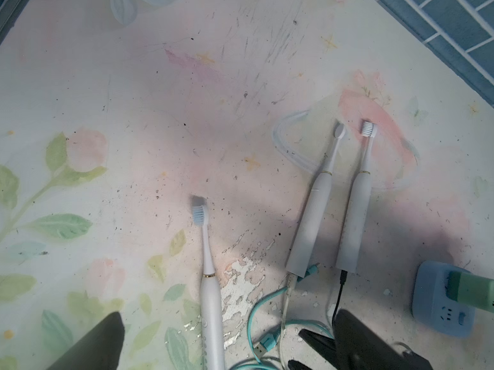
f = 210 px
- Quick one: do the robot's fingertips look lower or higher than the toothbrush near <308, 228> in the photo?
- lower
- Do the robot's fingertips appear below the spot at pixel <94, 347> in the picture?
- no
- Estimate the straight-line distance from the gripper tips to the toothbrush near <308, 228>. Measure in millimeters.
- about 223 mm
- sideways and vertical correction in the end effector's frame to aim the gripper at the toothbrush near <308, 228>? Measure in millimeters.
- 109 mm right, 84 mm down
